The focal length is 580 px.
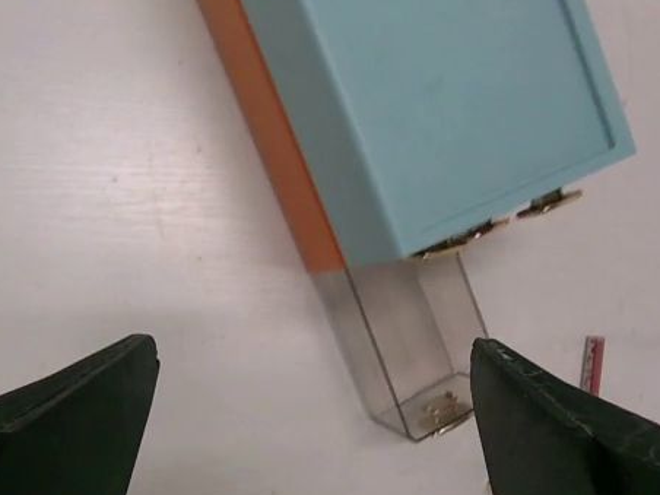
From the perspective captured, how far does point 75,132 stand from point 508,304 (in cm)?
34.2

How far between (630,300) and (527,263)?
0.114 m

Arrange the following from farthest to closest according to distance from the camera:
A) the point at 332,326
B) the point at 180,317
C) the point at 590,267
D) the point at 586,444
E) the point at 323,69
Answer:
the point at 590,267 → the point at 332,326 → the point at 180,317 → the point at 323,69 → the point at 586,444

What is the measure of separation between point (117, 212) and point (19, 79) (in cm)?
9.9

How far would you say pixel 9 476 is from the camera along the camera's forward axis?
8.2 centimetres

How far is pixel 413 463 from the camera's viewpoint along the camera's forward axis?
1.379 feet

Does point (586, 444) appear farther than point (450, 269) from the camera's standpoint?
No

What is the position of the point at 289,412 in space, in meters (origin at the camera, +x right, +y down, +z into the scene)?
(-0.028, 0.115, 0.394)

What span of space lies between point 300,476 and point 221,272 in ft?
0.501

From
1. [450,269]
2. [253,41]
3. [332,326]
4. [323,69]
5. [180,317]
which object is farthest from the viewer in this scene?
[450,269]

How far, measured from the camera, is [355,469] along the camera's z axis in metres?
0.405

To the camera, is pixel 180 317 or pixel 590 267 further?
pixel 590 267

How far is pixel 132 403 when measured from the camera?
0.432 feet

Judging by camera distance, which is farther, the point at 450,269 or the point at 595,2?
the point at 595,2

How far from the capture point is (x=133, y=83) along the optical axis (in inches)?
15.01

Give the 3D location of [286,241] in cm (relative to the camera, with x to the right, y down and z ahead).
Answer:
(-3.0, -0.4, 40.5)

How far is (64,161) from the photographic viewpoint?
0.363 meters

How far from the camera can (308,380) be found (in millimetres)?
401

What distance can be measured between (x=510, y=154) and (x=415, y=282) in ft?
0.518

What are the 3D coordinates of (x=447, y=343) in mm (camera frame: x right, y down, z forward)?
(91, 75, 439)

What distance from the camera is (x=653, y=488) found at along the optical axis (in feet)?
0.204

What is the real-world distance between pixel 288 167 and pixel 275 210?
0.173ft

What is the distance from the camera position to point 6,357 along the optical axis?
0.341m
